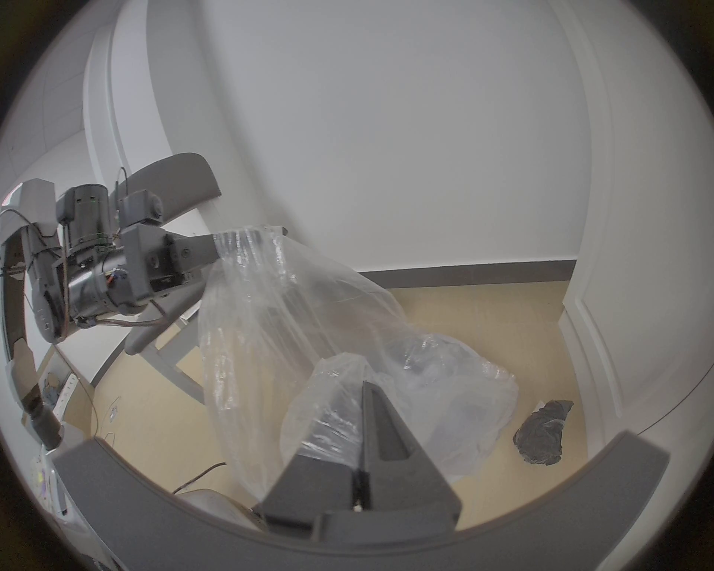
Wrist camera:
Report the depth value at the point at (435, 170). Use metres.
0.478 metres
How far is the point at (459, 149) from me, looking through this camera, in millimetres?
418 millimetres
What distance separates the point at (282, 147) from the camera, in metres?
0.565 metres
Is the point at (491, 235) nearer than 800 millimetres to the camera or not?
yes
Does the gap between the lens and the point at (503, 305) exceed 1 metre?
no
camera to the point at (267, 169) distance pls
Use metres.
0.636 metres
